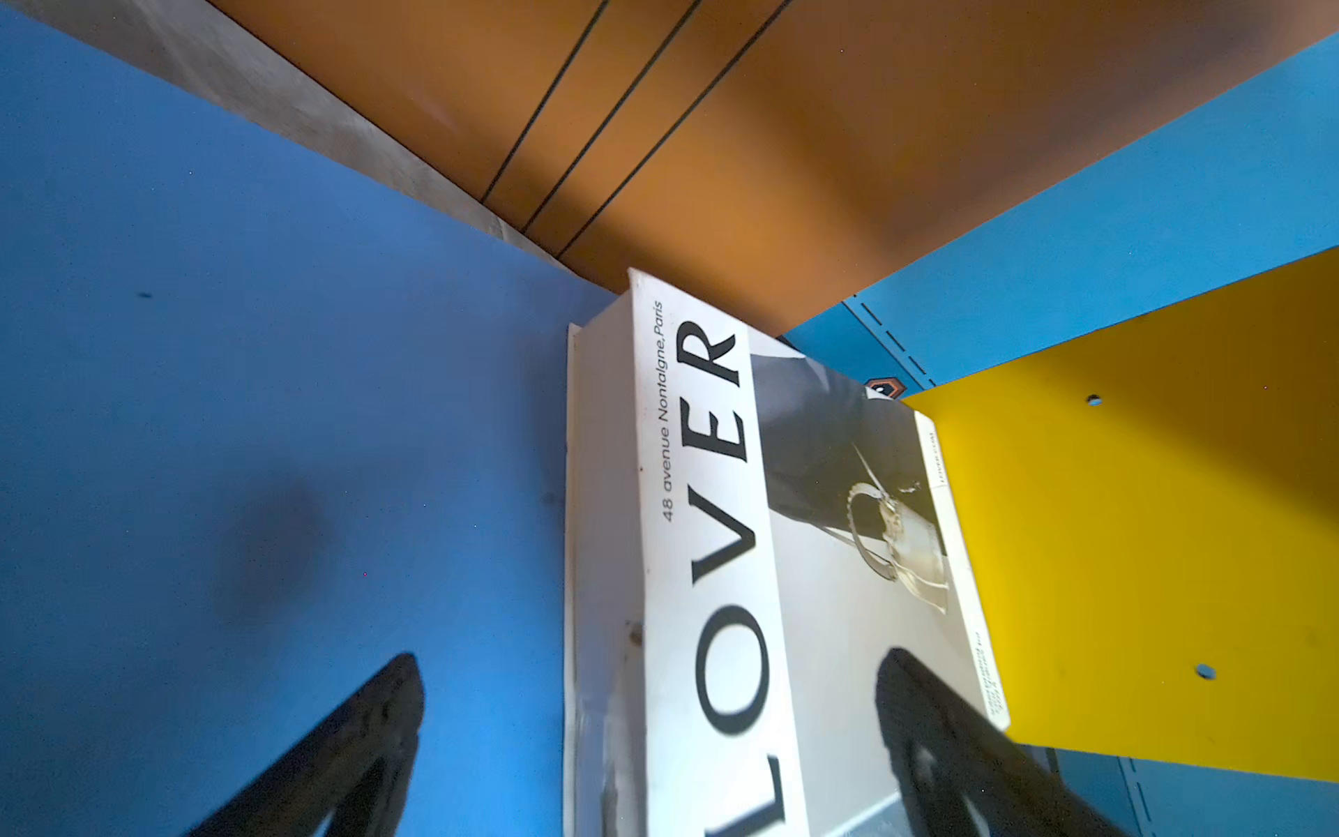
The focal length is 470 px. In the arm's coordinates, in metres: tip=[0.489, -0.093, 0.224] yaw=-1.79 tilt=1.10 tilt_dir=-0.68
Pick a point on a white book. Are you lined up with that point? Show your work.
White book: pixel (769, 553)
Going straight down, the gripper lands at: (499, 676)
Offset right in the picture ≈ 0.080 m
Offset up in the picture ≈ 0.036 m
Picture right, in the arm's axes = (cos(yaw), sin(yaw)) = (cos(-1.79), sin(-1.79)) = (-0.217, -0.976)
Picture up, in the arm's axes = (-sin(yaw), cos(yaw)) = (0.976, -0.217)
Move = offset right * picture right + offset up * picture up = 0.080 * (-0.217, -0.976) + 0.036 * (0.976, -0.217) = (0.018, -0.086) m
New position = tip + move = (0.489, -0.093) + (0.018, -0.086) = (0.507, -0.179) m
Length of the move = sqrt(0.018^2 + (-0.086)^2) = 0.088 m
Lined up (within 0.02 m)? 0.088 >= 0.02, so no
